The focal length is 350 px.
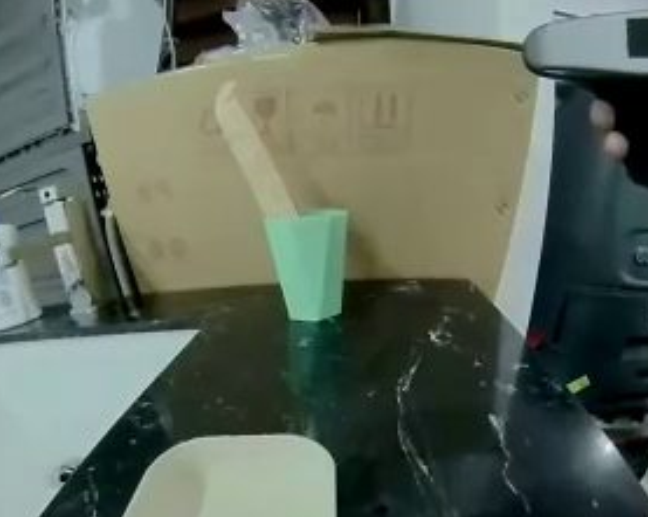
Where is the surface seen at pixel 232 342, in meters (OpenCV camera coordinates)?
(-0.079, 0.070, 0.293)

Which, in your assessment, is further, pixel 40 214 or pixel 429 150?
pixel 40 214

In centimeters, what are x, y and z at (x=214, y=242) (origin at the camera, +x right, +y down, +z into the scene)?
(-13.7, -2.4, 44.7)

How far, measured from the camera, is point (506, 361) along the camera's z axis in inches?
9.16

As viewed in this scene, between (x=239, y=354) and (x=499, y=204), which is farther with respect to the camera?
(x=499, y=204)

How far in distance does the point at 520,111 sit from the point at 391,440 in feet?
1.20

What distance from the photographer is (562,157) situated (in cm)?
75.0

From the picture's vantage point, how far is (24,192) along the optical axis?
71.0 centimetres

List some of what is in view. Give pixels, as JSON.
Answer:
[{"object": "soap dish", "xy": [218, 511]}]

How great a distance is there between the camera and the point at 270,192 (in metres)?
0.30

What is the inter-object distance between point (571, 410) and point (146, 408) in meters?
0.27

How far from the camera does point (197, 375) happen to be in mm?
242

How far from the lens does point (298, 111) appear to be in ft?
1.25

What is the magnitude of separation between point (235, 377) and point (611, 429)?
1.03 meters

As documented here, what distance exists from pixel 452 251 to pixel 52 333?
509mm

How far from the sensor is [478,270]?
0.43 metres

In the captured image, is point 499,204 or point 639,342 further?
point 639,342

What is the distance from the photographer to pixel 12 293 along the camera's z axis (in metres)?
0.41
